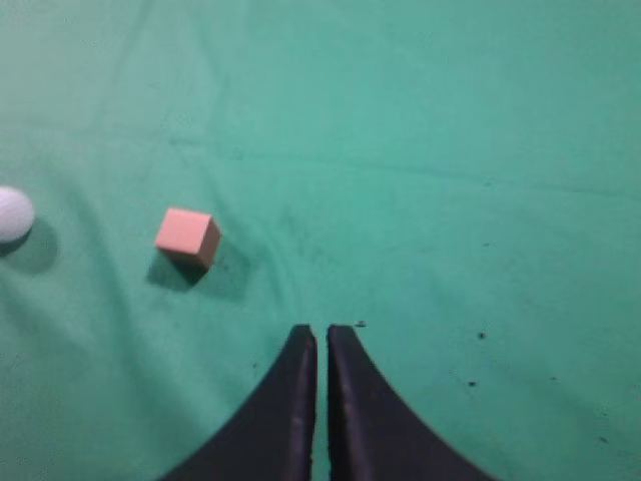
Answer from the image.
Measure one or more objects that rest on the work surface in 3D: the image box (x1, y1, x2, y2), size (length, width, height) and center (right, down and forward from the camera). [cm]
- pink cube: [155, 207, 221, 270]; [3.4, 3.2, 3.1]; [-8.9, 0.2, 34.3] cm

